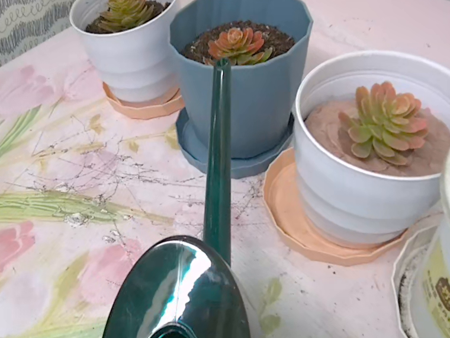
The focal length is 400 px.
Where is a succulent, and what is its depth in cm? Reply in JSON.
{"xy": [385, 128], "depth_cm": 29.3}
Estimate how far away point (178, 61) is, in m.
0.372
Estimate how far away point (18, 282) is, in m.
0.399
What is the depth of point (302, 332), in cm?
32.7
